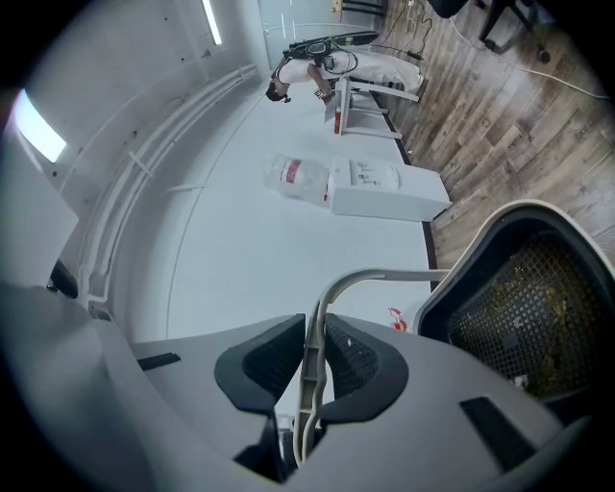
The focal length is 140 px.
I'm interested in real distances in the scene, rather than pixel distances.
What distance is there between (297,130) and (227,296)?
180.9 centimetres

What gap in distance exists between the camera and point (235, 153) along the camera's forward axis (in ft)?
4.354

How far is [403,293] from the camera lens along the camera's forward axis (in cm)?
83.0

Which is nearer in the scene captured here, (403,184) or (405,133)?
(403,184)

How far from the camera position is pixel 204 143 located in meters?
1.474

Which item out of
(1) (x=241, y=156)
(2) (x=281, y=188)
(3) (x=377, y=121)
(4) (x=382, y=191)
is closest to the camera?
(4) (x=382, y=191)

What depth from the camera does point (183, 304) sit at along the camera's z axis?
826mm

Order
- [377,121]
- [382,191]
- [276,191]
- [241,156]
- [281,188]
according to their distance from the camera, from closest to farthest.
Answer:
1. [382,191]
2. [281,188]
3. [276,191]
4. [241,156]
5. [377,121]

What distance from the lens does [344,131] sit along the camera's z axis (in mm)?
1352

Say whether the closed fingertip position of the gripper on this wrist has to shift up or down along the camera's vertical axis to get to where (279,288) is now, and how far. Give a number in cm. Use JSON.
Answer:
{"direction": "down", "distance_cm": 21.7}

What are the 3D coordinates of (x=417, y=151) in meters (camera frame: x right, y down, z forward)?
(0.983, -0.888, 1.056)

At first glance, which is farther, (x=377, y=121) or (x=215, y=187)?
(x=377, y=121)

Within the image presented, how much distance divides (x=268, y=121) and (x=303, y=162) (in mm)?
1408

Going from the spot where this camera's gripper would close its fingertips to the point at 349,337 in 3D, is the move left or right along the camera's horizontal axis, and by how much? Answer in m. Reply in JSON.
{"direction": "right", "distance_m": 0.028}

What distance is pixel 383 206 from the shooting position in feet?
2.870

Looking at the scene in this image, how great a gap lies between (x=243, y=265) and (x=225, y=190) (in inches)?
29.23

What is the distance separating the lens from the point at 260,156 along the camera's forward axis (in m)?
1.282

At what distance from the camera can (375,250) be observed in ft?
3.084

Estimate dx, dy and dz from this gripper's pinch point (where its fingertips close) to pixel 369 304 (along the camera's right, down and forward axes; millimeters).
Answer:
(350, 307, 715)

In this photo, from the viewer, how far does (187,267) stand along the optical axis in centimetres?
92.0

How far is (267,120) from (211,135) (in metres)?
0.846

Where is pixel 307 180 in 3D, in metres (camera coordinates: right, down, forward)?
(-0.033, -0.405, 0.857)

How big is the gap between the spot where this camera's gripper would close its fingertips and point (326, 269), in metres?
0.811

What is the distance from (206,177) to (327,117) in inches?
55.38

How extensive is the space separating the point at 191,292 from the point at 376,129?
2450 mm

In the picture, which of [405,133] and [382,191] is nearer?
[382,191]

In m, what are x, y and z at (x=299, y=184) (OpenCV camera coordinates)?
(-0.088, -0.387, 0.874)
